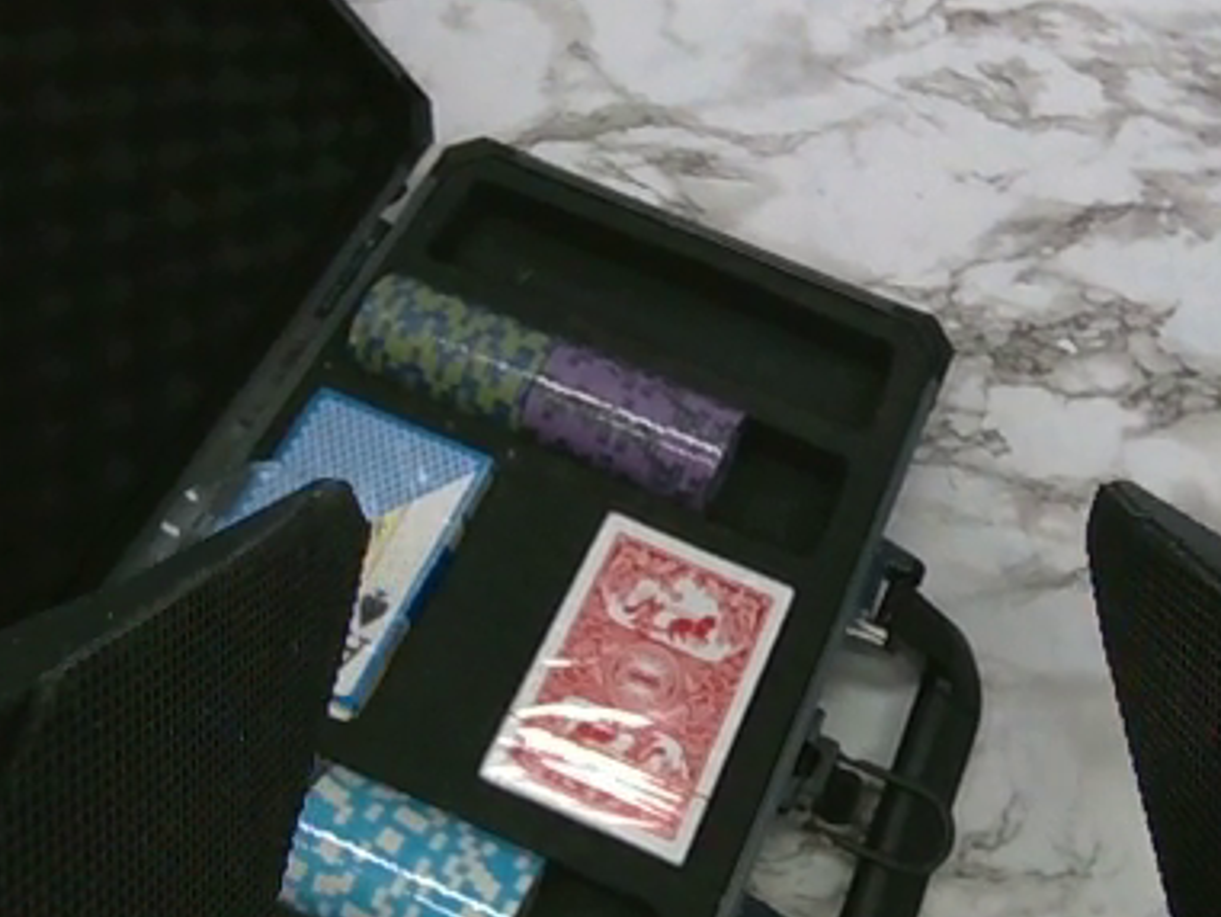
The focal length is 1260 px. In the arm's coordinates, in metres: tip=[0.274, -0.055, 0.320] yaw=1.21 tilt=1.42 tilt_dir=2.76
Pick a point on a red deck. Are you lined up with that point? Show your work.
Red deck: at (639, 678)
Where the gripper would land, going straight down: (659, 866)
Gap right in the picture ≈ -0.008 m
Gap up in the picture ≈ 0.053 m
Picture right, in the arm's axes = (cos(yaw), sin(yaw)) = (cos(1.21), sin(1.21)) = (0.353, 0.936)
Picture up, in the arm's axes = (-sin(yaw), cos(yaw)) = (-0.936, 0.353)
Move = gap right × picture right + gap up × picture up = -0.008 × (0.353, 0.936) + 0.053 × (-0.936, 0.353) = (-0.052, 0.011) m
Goal = tip + move = (0.274, -0.055) + (-0.052, 0.011) = (0.222, -0.044) m
Distance to move = √((-0.052)² + 0.011²) = 0.053 m
Lined up (within 0.02 m)? 0.053 ≥ 0.02, so no
